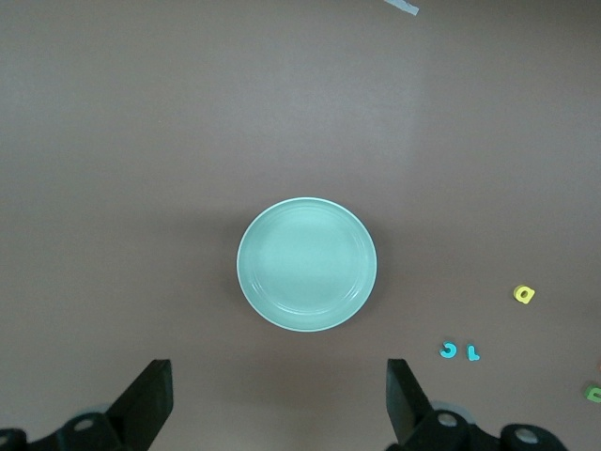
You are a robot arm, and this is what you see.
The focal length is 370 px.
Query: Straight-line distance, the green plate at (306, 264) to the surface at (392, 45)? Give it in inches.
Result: 12.7 in.
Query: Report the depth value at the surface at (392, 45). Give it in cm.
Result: 48.2 cm.
